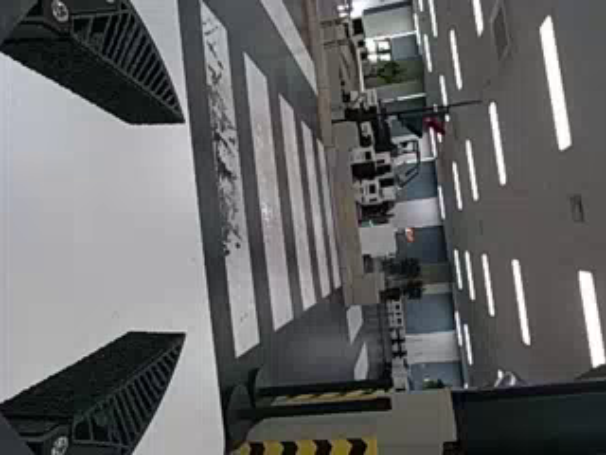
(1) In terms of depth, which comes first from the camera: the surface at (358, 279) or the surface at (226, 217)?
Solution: the surface at (226, 217)
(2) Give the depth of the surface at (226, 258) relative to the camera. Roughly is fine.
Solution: Its depth is about 2.5 m.
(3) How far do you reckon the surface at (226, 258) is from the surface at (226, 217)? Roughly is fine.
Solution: The distance is about 0.3 m.
